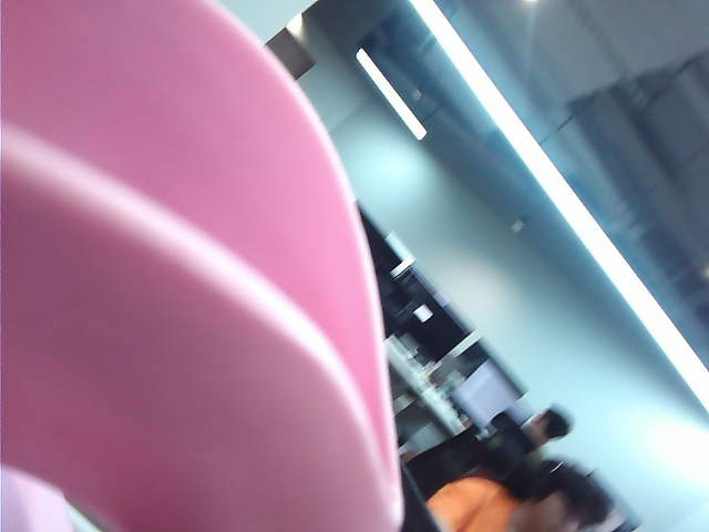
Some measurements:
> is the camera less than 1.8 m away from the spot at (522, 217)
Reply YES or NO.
NO
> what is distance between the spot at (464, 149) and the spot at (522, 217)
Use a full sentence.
The spot at (464, 149) and the spot at (522, 217) are 0.75 m apart.
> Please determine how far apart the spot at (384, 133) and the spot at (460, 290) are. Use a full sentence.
Measured point to point, the spot at (384, 133) and the spot at (460, 290) are 1.52 m apart.
